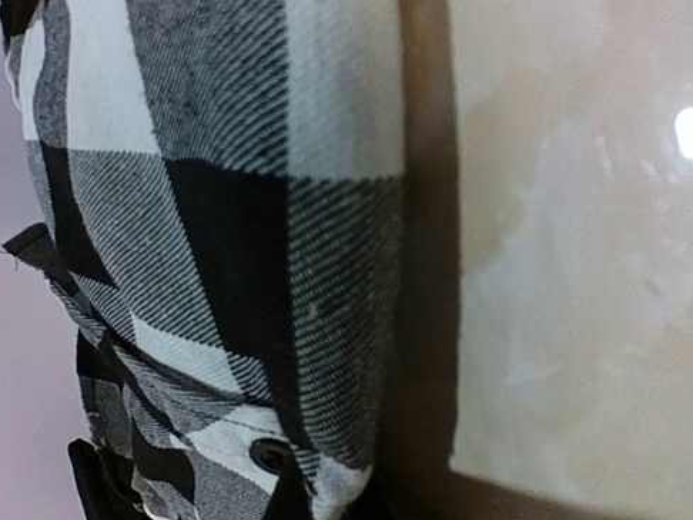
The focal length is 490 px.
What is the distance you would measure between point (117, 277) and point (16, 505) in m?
0.698

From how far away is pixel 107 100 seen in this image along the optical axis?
75 mm

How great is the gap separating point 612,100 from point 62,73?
10.4 centimetres

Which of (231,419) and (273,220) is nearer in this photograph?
(273,220)

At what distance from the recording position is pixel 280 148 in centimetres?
5.1

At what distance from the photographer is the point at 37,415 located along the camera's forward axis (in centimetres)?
52.2

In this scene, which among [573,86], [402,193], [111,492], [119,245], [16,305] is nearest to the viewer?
[573,86]

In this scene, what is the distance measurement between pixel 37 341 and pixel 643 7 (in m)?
0.623

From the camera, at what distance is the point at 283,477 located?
82mm

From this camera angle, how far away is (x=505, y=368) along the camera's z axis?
5.7 centimetres

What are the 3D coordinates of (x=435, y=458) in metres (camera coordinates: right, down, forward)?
(0.014, 0.031, 0.071)

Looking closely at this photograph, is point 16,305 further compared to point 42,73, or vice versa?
point 16,305

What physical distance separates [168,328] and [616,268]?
0.078 meters

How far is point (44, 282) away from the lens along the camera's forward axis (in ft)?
1.591

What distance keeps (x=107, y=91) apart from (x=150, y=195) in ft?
0.068

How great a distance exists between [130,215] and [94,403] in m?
0.168

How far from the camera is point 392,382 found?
75 mm

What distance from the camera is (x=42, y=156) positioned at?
0.115m

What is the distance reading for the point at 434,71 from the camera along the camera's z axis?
5.3 cm

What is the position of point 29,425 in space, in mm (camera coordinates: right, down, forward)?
(-408, 225, 517)

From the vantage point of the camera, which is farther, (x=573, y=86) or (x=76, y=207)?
(x=76, y=207)

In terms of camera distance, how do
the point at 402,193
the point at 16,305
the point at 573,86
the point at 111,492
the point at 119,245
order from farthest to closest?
the point at 16,305 > the point at 111,492 > the point at 119,245 > the point at 402,193 > the point at 573,86

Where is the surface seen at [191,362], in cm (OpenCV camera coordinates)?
(-3.0, 2.1, 9.1)
